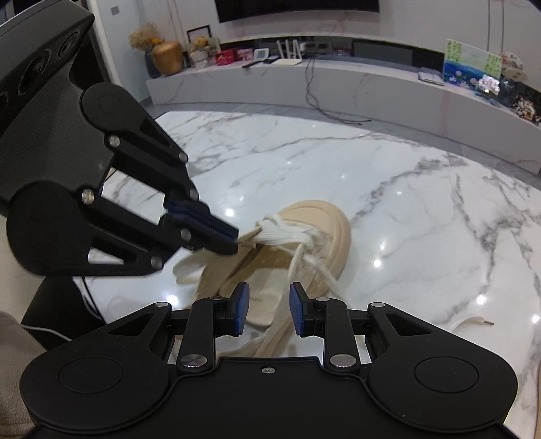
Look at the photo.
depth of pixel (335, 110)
Looks like 151.3 centimeters.
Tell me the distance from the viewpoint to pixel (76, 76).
Roughly 192.1 centimeters from the viewpoint.
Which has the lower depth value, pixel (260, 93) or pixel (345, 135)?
Pixel (345, 135) is closest.
